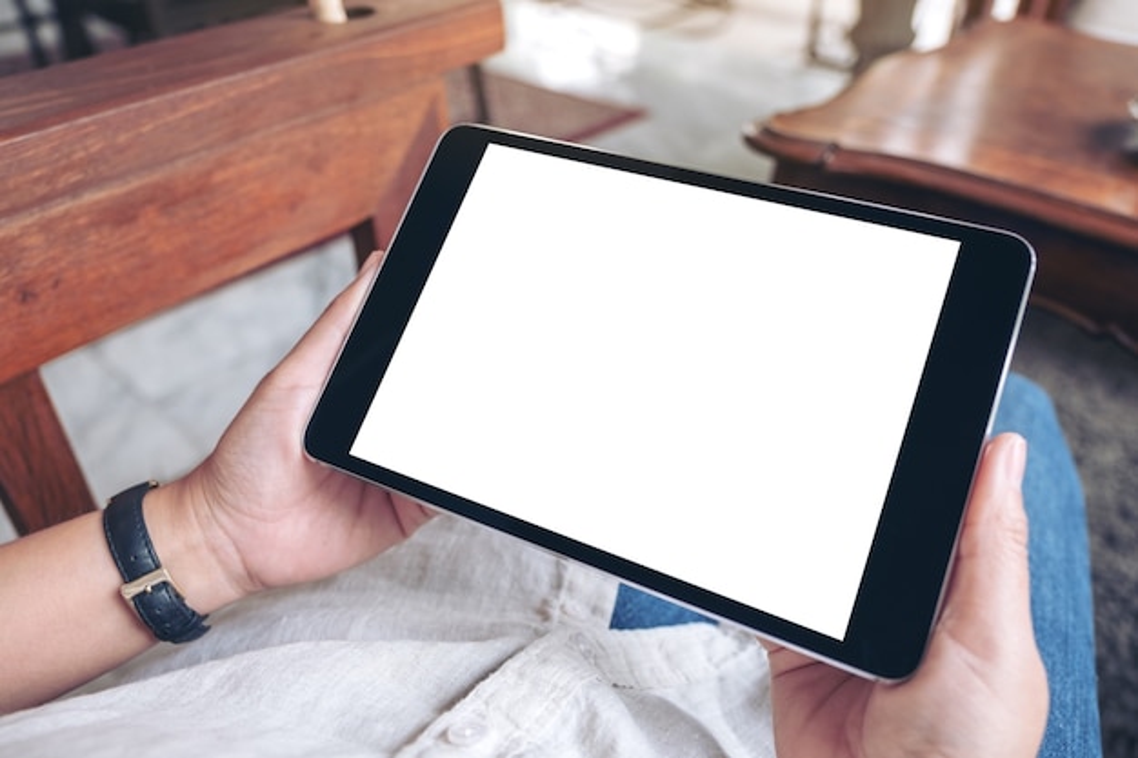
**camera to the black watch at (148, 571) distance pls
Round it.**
Around 40 cm.

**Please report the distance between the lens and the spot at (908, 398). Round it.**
Around 33 cm.

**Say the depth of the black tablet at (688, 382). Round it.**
Around 36 cm.

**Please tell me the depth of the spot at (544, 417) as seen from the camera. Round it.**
Around 37 cm.

